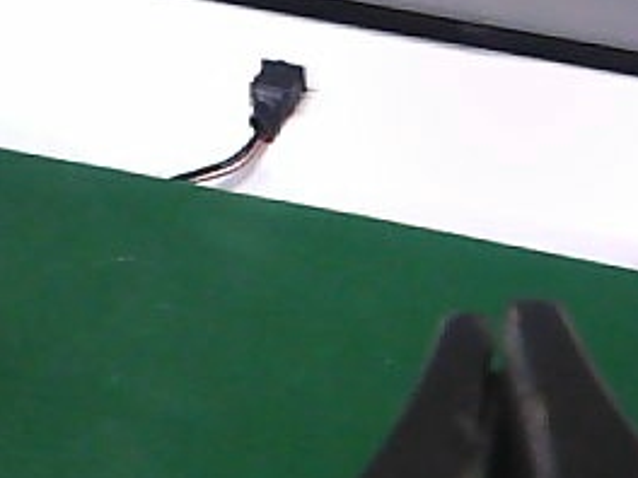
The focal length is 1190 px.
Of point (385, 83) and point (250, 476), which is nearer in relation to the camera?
point (250, 476)

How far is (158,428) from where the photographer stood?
0.362 metres

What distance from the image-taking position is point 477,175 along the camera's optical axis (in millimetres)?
514

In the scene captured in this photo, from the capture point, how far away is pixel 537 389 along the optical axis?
0.095 metres

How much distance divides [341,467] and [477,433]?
0.868 feet

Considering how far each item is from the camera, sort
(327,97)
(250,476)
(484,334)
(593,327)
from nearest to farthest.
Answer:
1. (484,334)
2. (250,476)
3. (593,327)
4. (327,97)

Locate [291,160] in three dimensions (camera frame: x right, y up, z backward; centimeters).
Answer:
(-1.2, 3.4, -52.6)

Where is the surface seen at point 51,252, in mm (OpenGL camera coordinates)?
(-85, -3, -406)

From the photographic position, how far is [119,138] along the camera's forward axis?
1.774ft

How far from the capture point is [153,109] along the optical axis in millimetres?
551

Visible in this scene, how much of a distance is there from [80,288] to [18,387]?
37 millimetres

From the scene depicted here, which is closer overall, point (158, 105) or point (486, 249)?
point (486, 249)

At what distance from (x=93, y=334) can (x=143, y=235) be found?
0.039m

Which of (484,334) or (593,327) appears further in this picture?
(593,327)

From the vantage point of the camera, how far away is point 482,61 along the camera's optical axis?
0.561 metres

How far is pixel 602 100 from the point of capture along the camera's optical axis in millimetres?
539

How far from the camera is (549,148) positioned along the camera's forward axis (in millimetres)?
521

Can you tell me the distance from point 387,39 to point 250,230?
7.89 inches

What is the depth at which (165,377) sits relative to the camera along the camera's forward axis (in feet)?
1.224

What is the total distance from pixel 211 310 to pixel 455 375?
0.292m

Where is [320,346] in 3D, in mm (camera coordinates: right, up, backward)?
(1, -32, -376)

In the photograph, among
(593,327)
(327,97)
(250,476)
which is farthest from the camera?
(327,97)
